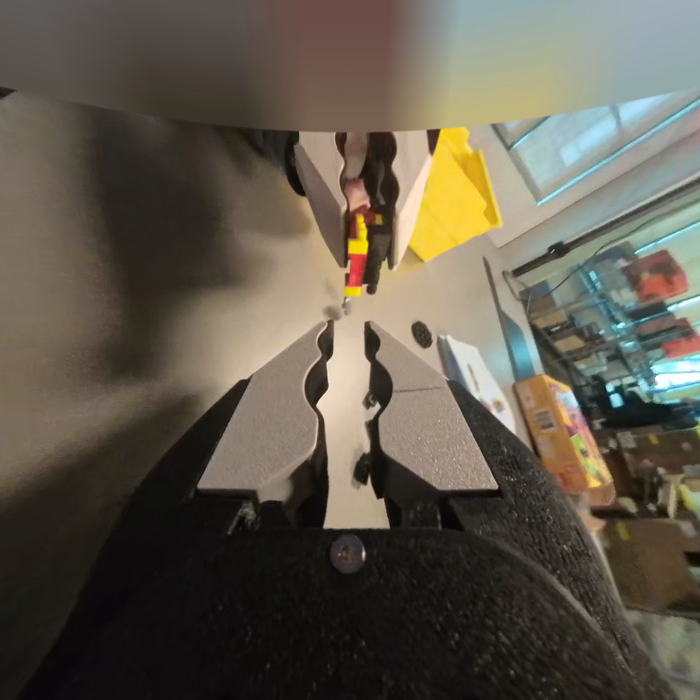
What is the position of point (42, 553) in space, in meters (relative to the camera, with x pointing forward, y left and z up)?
(0.100, 0.105, -0.069)

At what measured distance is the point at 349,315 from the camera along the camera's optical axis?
261 mm

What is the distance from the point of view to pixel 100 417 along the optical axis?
0.12 meters

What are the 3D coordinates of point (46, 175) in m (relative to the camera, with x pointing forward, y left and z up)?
(0.142, 0.147, 0.084)

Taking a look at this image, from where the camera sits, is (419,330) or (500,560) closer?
(500,560)

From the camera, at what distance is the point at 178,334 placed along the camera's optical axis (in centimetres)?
15.7

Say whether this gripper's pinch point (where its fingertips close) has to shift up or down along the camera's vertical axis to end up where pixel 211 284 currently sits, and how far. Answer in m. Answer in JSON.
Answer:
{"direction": "up", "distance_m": 0.027}

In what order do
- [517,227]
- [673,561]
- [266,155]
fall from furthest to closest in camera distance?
1. [517,227]
2. [673,561]
3. [266,155]

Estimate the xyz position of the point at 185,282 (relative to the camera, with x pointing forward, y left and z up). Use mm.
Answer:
(170, 95, 39)

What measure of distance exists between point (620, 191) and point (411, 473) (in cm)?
380.5

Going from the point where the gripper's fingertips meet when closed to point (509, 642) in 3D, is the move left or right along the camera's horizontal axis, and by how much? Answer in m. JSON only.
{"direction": "right", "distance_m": 0.023}

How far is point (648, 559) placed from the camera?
6.135ft

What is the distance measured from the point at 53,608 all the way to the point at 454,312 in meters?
0.43

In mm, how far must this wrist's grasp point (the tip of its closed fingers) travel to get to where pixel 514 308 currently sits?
643

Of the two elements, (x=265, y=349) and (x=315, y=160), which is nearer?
(x=315, y=160)

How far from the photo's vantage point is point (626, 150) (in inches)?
100.19

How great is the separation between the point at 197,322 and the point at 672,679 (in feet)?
14.01

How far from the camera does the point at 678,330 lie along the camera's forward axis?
358.0 cm

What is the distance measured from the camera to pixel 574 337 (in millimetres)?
3698

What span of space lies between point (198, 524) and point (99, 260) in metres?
0.15

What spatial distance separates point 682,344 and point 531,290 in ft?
7.67

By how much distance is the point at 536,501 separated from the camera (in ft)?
0.20

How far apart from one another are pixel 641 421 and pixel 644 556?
1690 mm

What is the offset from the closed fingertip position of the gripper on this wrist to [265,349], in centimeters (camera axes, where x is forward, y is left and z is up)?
(3.6, 5.4, -1.3)

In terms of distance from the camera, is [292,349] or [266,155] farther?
[266,155]

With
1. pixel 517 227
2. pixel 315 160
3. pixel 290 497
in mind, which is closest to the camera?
pixel 290 497

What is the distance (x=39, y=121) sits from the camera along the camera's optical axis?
0.15 m
